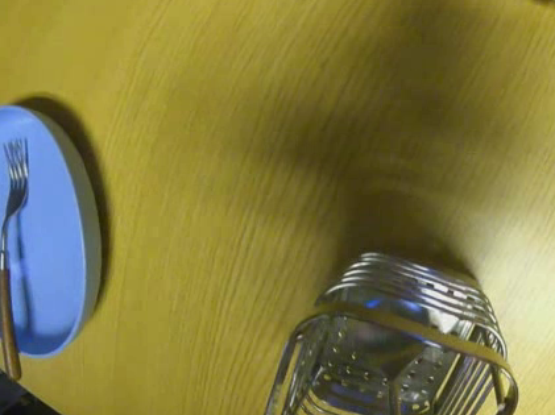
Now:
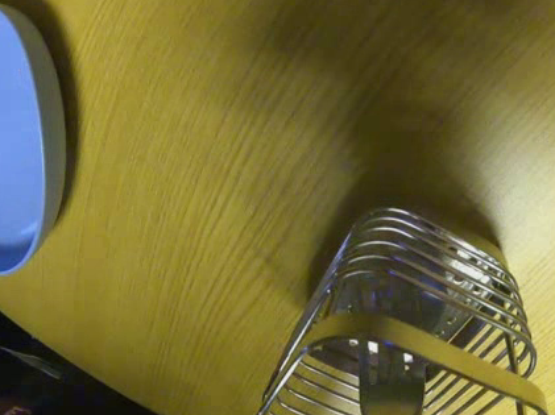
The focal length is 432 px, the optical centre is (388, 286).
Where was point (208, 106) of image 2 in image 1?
[216, 193]
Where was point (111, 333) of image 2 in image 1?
[148, 412]
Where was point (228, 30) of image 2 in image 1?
[222, 130]
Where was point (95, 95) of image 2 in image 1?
[120, 192]
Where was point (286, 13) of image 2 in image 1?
[265, 111]
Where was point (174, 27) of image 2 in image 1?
[179, 130]
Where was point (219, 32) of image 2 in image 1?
[215, 132]
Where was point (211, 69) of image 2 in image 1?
[214, 163]
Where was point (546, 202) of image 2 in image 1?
[503, 230]
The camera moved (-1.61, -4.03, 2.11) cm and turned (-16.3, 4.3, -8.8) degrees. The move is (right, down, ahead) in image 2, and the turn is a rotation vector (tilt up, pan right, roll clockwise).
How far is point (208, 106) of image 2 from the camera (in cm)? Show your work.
Same point in image 1: (216, 193)
Lens distortion: too large to triangulate
Estimated depth: about 16.6 cm
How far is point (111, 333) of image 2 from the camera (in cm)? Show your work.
Same point in image 1: (148, 412)
Lens distortion: too large to triangulate
Estimated depth: about 26.5 cm
